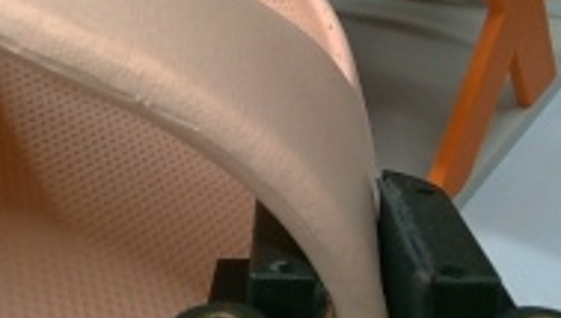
The depth of the surface at x=375, y=316 is 81 mm.
The surface at x=227, y=49 appears at a camera distance of 85 mm.
Along the optical axis, the surface at x=547, y=203 is offset behind the surface at x=221, y=150 by 224 mm.
Measured from the camera, the surface at x=203, y=52 is 81 mm away.
